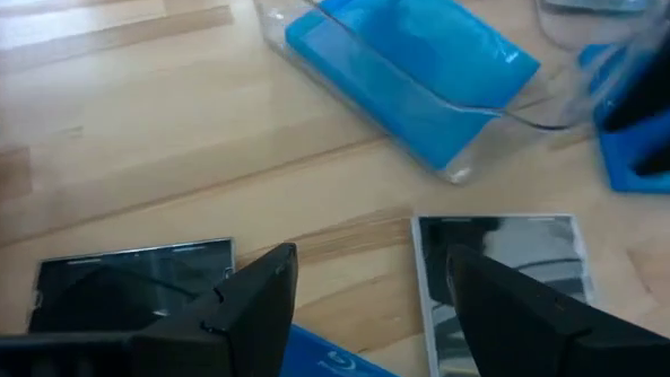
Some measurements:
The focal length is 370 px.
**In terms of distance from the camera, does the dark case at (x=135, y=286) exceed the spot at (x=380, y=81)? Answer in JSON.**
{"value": false}

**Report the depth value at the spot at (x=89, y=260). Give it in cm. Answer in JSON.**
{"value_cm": 24.1}

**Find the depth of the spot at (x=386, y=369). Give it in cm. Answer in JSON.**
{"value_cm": 23.9}

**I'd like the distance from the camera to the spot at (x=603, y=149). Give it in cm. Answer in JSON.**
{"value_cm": 30.7}

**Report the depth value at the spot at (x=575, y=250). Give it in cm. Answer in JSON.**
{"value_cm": 27.7}

